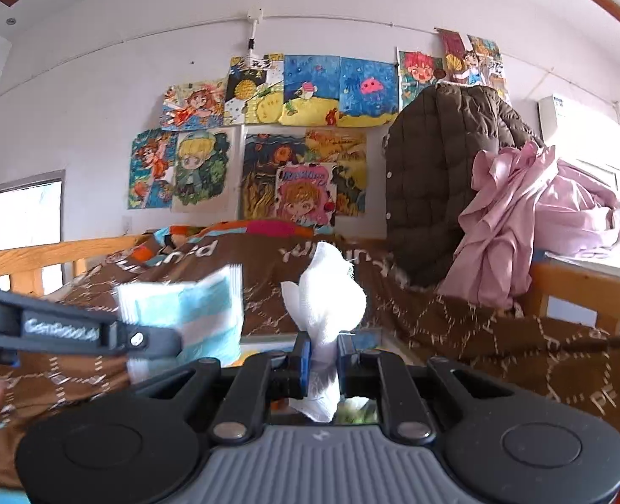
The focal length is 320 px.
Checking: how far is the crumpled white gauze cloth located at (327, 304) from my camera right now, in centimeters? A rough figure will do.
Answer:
14 centimeters.
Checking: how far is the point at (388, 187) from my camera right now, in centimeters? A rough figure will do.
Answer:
103 centimeters.
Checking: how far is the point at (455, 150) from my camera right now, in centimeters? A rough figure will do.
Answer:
78 centimeters.
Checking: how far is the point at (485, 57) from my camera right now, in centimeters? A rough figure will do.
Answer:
122 centimeters.
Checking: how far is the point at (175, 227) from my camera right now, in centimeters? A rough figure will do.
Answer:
117 centimeters.
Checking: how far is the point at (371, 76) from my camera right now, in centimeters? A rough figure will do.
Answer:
126 centimeters.
